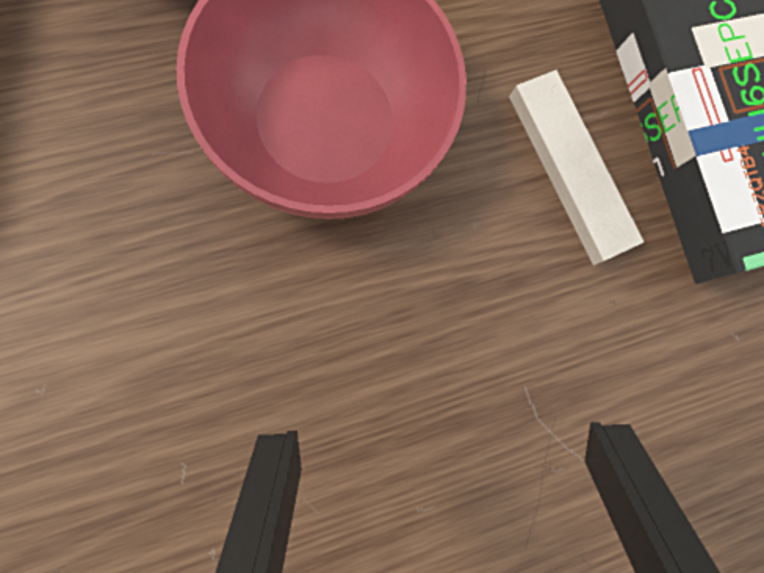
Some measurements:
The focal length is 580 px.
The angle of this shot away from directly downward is 11 deg.
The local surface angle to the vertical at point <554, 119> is 90 deg.
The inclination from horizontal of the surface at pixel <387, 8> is 66 deg.
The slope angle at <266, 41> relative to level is 43 deg.
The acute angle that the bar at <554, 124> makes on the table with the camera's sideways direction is 65 deg.
